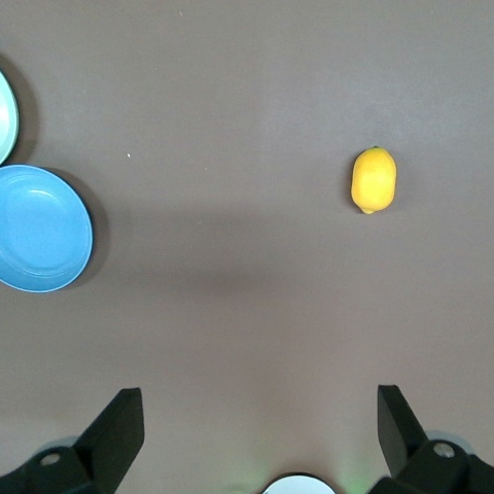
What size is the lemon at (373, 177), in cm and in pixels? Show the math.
Physical size ≈ 8.9 cm
Endpoints: (373, 147), (373, 213)
Apparent size = 213 − 147 = 66 px
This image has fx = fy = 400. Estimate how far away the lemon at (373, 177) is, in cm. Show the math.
Distance = focal length × physical size / apparent size = 400 × 8.9 / 66 = 53.9 cm
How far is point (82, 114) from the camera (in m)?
0.584
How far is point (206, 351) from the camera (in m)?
0.661
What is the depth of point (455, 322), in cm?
62.7
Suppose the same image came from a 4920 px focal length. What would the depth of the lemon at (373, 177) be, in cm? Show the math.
Distance = focal length × physical size / apparent size = 4920 × 8.9 / 66 = 663.5 cm
